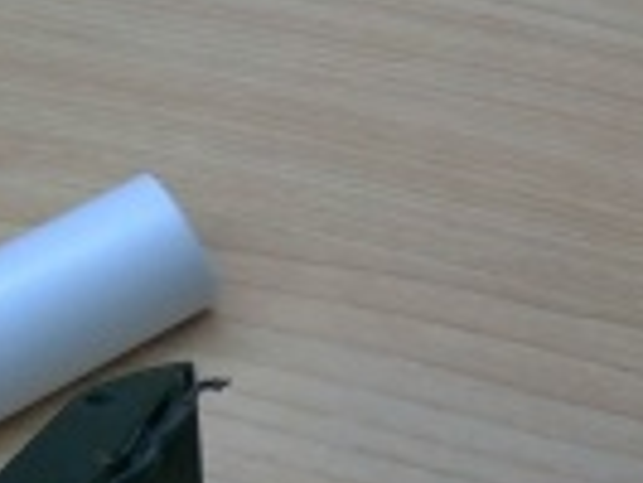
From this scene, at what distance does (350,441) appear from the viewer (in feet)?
0.559

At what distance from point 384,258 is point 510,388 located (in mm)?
38

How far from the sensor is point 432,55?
237mm

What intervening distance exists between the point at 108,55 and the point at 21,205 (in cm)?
4.8

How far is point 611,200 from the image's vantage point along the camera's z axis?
0.654 feet

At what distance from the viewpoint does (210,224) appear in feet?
0.689

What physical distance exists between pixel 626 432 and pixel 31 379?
98mm

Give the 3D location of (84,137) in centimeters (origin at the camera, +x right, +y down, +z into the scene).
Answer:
(-4.9, -2.1, 23.3)

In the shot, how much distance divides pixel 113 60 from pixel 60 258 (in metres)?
0.081

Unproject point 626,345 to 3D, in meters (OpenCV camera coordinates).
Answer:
(0.053, 0.018, 0.176)

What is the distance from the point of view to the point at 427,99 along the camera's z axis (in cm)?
22.7

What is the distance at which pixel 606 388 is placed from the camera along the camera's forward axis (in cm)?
17.0

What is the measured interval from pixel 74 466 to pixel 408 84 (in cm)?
16.4

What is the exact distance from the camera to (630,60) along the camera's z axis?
0.745 feet

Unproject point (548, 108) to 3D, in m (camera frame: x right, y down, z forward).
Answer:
(0.048, -0.028, 0.220)

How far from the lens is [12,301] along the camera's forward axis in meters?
0.179

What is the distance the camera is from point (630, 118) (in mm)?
214
